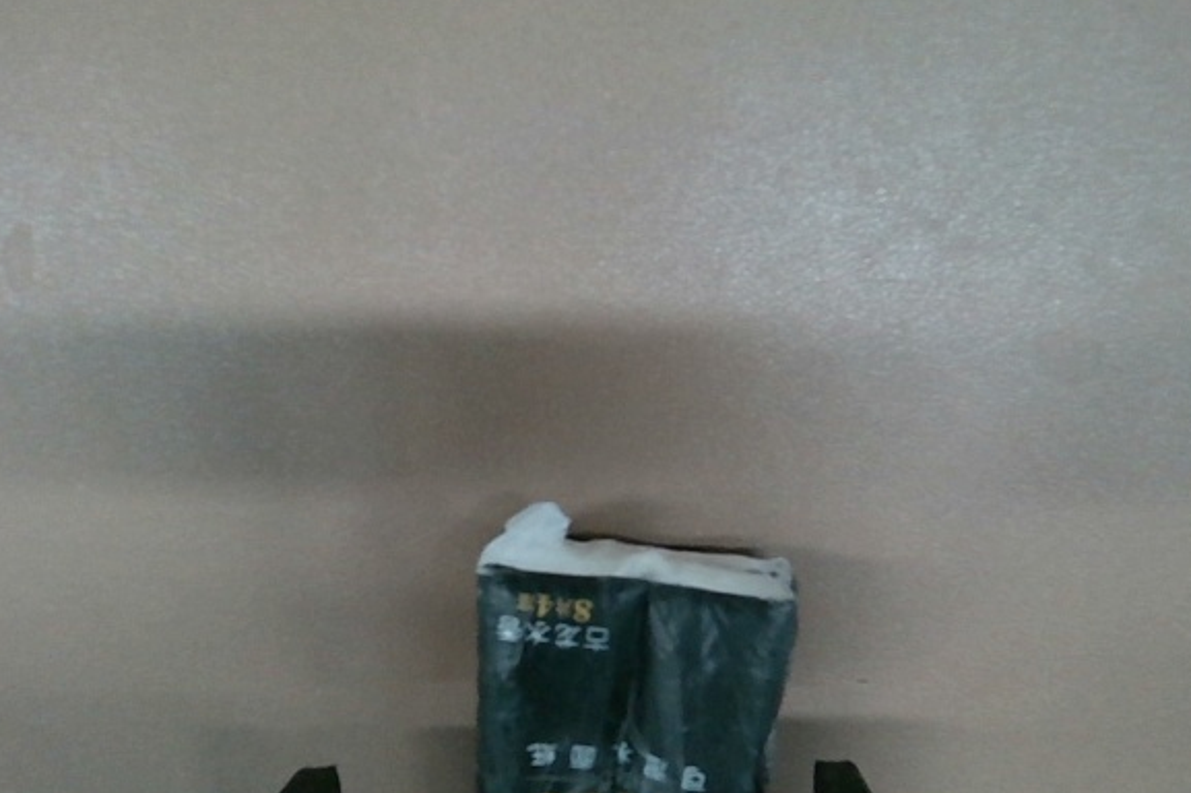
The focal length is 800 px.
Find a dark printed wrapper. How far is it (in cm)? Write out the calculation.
Position in the image: (634, 765)
Edges: (476, 733), (771, 748)
Size in pixels = sqrt((771 - 476)^2 + (748 - 733)^2) = 295 px
True size ≈ 4.7 cm
Distance = focal length * true size / size in pixels = 800 * 4.7 / 295 = 12.7 cm
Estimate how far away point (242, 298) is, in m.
0.14
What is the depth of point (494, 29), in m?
0.13
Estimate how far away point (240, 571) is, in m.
0.15
